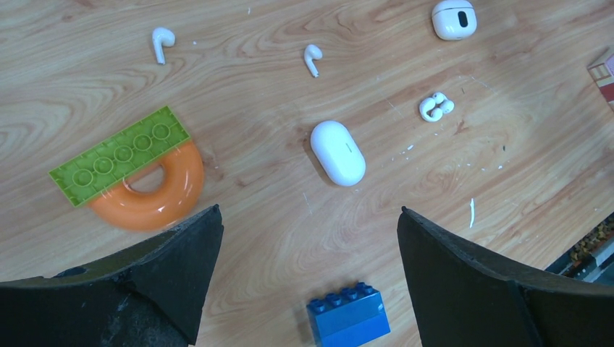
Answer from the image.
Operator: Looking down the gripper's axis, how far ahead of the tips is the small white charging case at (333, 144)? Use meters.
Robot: 0.128 m
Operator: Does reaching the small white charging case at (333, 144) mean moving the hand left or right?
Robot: right
